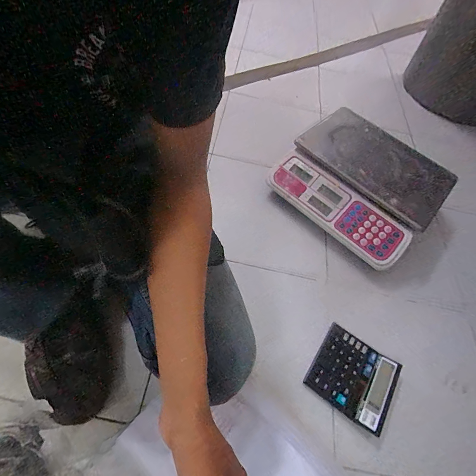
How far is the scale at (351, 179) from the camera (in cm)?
67.7
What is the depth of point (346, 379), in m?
0.48
